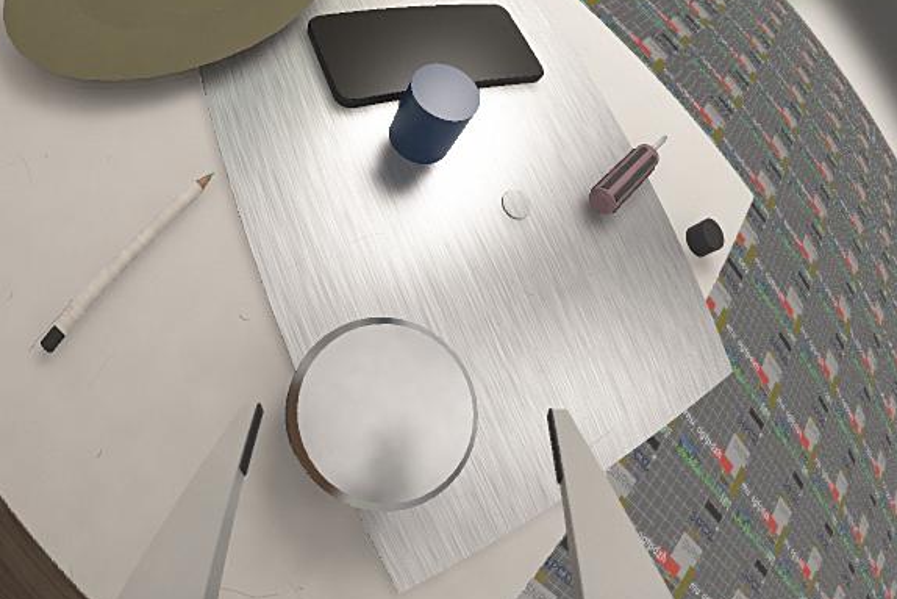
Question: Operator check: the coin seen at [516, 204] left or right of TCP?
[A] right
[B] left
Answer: [A]

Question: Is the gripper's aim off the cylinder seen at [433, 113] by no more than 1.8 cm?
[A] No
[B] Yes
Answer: [A]

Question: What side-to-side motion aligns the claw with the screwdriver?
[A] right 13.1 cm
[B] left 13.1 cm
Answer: [A]

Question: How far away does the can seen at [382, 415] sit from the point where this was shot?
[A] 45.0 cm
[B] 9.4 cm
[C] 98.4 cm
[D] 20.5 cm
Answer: [D]

